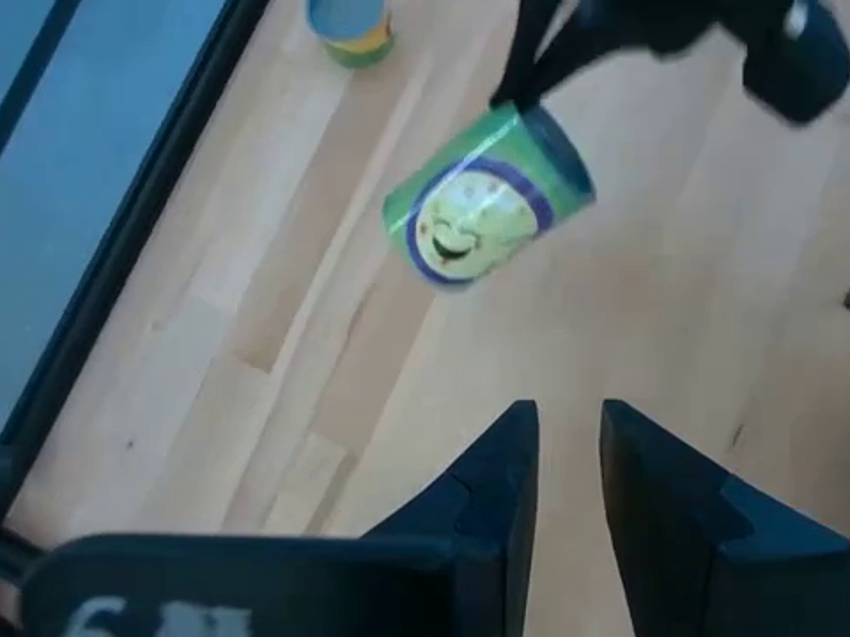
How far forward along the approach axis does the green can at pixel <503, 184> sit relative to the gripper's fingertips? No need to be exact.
Close to 0.16 m.
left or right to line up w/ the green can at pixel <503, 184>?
Easy: left.
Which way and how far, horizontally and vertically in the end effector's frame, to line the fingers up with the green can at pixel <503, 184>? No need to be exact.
It's 0.01 m to the left and 0.03 m up in the gripper's frame.
